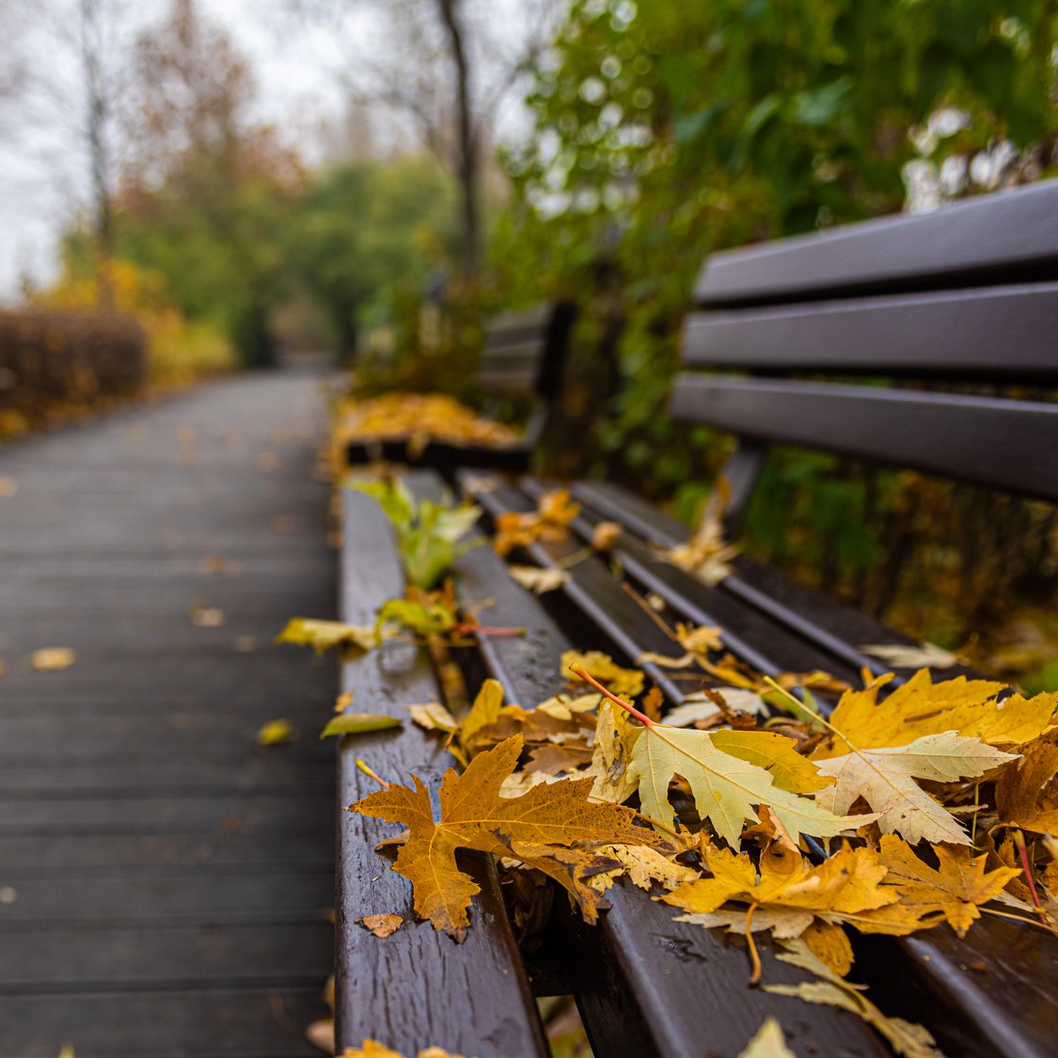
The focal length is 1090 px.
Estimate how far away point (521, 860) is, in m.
0.734
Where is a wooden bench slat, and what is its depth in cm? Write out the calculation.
Position in the image: (369, 879)
Endpoints: (346, 490), (448, 1049)
Span in the image = sqrt((448 - 346)^2 + (1049 - 490)^2) = 568 px
True span ≈ 35.8 cm
Depth = focal length * true span / span in the image = 1090 * 35.8 / 568 = 68.7 cm
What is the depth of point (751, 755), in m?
0.755
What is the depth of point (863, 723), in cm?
80.2
